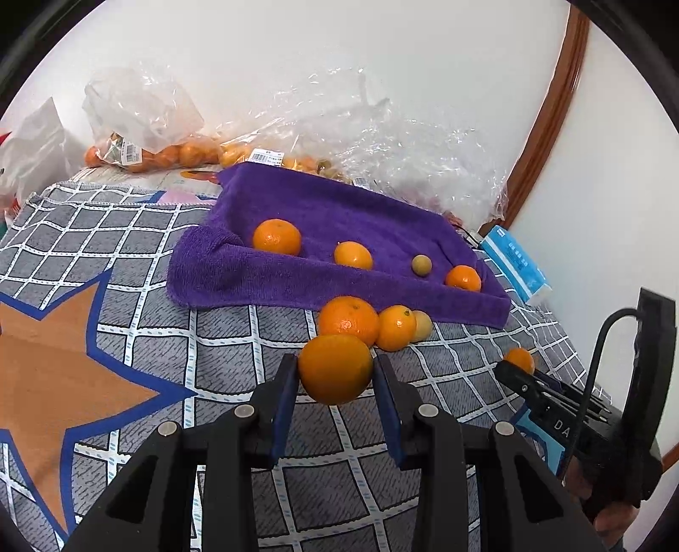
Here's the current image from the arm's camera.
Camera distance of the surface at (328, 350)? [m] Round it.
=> 0.11 m
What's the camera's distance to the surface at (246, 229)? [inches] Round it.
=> 9 in
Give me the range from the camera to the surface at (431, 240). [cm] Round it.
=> 39 cm
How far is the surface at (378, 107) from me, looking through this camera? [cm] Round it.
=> 40 cm
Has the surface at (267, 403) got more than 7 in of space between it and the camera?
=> no
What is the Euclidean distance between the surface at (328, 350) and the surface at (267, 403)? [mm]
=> 37 mm
